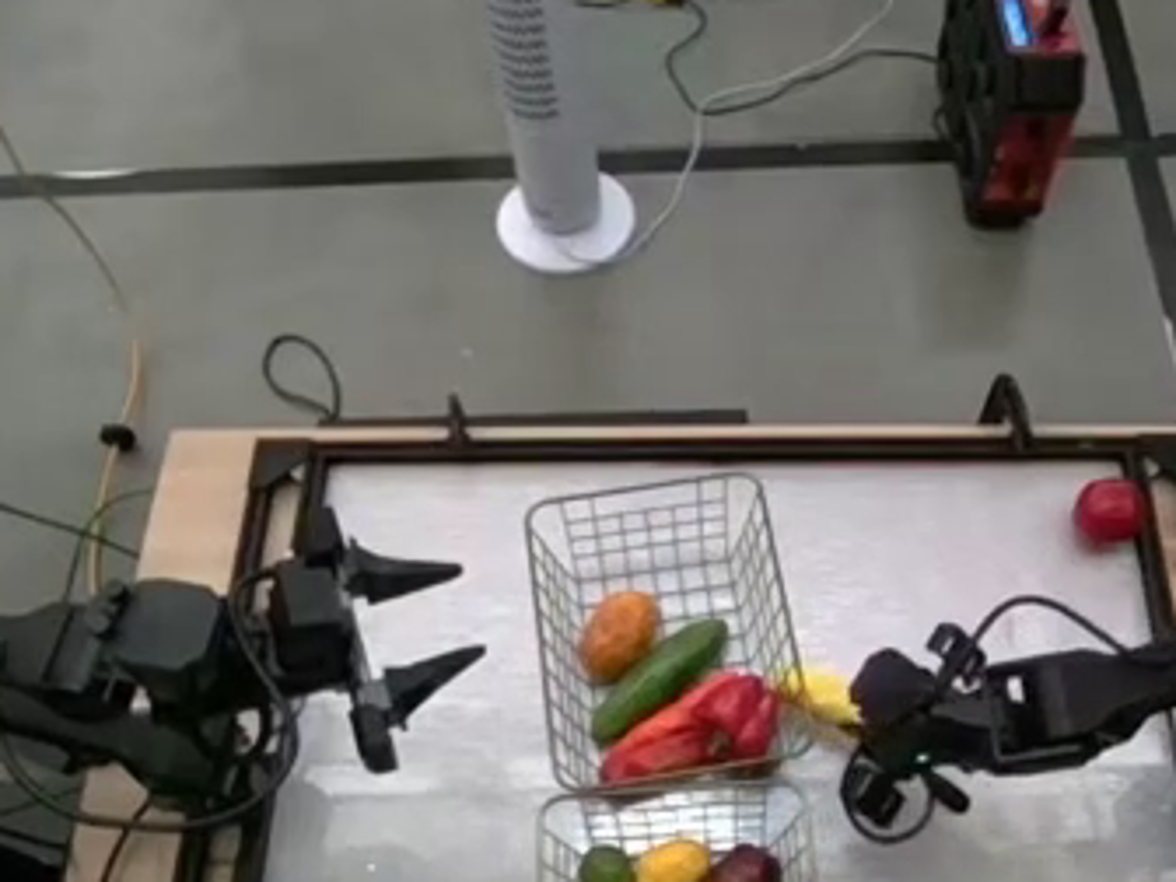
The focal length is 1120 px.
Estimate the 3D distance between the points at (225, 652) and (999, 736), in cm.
52.7
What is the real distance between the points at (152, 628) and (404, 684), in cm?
15.6
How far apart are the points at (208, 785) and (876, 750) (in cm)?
55.0
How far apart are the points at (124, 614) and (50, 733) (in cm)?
28.9
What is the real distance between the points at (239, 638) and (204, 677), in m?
0.053
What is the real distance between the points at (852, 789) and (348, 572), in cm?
42.5
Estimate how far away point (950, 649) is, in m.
0.949
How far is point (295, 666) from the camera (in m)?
0.719
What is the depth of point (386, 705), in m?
0.720
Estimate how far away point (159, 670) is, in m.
0.646
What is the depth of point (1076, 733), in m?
0.776
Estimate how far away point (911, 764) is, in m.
0.946
